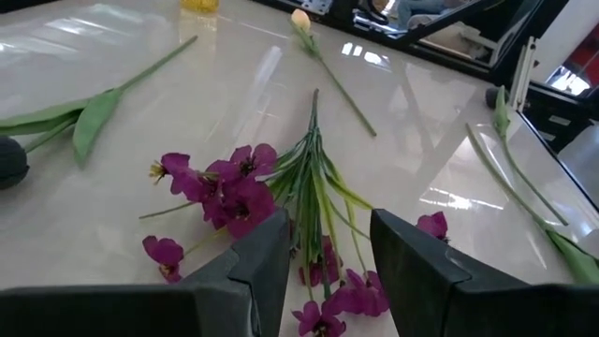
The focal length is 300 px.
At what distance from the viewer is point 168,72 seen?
0.340 m

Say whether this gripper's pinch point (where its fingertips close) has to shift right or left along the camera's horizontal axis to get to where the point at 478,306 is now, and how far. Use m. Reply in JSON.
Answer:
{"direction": "right", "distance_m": 0.020}

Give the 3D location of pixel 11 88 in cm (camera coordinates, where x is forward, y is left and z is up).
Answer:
(25.3, 24.5, 7.0)

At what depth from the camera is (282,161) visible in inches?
9.74

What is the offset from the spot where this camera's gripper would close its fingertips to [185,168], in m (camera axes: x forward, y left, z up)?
(0.052, 0.073, 0.021)

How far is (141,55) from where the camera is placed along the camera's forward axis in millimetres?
350

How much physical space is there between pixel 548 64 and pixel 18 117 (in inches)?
194.38

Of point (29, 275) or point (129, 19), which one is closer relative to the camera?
point (29, 275)

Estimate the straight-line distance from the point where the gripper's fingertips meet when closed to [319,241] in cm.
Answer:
8.9

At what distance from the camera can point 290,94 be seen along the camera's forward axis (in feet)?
1.244

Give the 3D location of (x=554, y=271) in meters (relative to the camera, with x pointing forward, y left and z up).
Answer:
(0.266, -0.224, -0.089)

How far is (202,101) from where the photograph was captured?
1.034 ft

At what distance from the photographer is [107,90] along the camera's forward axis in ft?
0.939

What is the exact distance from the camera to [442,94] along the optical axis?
20.74 inches

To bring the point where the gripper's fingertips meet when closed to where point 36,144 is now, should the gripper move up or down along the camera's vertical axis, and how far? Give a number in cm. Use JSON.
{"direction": "up", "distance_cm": 3.8}

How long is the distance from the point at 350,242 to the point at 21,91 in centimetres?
30.1

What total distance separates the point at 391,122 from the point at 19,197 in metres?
0.368

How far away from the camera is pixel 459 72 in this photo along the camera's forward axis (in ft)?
2.150

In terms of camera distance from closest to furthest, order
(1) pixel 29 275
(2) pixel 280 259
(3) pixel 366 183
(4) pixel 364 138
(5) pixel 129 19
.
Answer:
(2) pixel 280 259 → (1) pixel 29 275 → (3) pixel 366 183 → (4) pixel 364 138 → (5) pixel 129 19

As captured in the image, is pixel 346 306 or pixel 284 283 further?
pixel 346 306

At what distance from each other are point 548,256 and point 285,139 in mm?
272

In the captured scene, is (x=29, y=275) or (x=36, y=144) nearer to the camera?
(x=29, y=275)

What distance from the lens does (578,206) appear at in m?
0.364

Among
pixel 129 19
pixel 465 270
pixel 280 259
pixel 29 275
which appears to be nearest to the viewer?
pixel 465 270

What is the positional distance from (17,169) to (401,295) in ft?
0.734

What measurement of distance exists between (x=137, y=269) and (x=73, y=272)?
31mm

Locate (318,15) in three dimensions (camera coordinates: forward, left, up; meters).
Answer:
(0.629, -0.034, 0.326)
